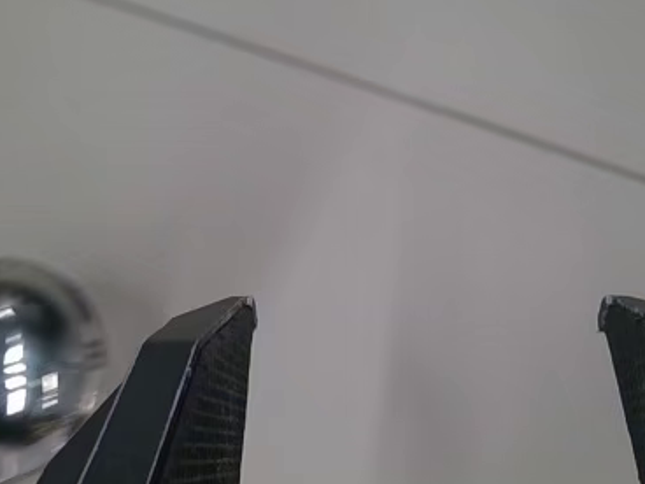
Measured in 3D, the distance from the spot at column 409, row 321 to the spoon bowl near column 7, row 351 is 9.9 cm.
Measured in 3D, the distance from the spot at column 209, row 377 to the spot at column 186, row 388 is 0.6 cm.
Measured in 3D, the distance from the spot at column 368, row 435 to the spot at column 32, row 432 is 7.6 cm.
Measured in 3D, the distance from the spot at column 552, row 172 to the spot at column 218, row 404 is 18.2 cm.
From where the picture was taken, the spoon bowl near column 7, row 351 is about 15.1 cm away.
